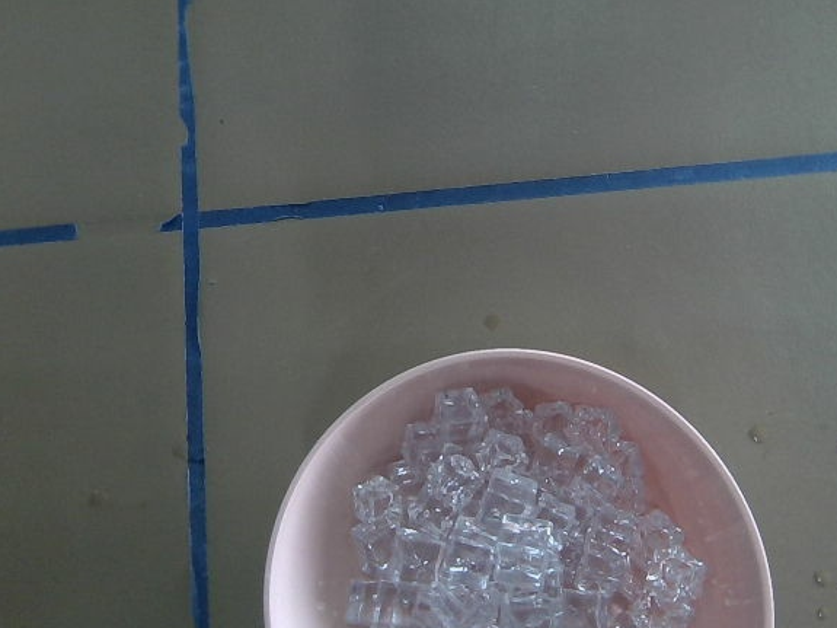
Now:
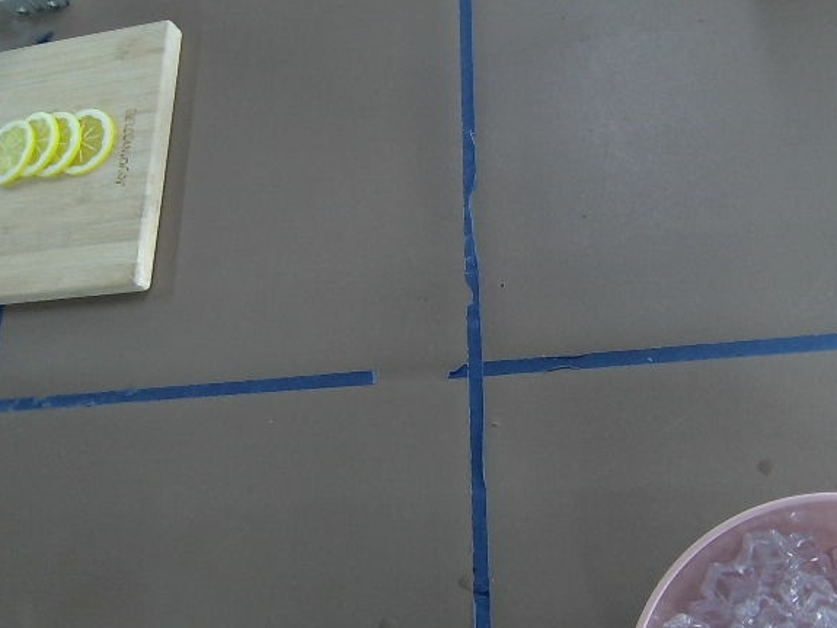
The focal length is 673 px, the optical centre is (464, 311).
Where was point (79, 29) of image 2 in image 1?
out of view
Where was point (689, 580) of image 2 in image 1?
[384, 439]
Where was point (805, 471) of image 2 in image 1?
[531, 325]
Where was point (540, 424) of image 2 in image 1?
[261, 281]
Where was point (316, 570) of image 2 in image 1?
[20, 445]
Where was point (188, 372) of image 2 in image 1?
out of view
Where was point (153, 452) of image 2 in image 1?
out of view
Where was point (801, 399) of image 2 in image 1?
[534, 250]
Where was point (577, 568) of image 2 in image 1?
[295, 433]
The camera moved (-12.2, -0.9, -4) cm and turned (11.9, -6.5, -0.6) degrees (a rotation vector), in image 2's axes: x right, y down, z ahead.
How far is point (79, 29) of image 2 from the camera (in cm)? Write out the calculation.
In image 1: out of view, so can't triangulate
Depth ≈ 61.7 cm
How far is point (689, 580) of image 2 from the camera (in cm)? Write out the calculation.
In image 1: (384, 439)
Lens distortion: small
Without the rotation = (384, 439) rotated by (-11.9, 6.5, 0.6) degrees = (456, 590)
Parallax in x = 456 − 689 = -233 px
Pixels from centre = 456 − 464 = -8 px
Depth = (focal length × move right − pixels from centre × move ahead) / parallax = (673 × (-12.2) − (-8) × (-4)) / (-233) = (-8210.6 − 32) / (-233) = -8242.6 / (-233) = 35.4 cm
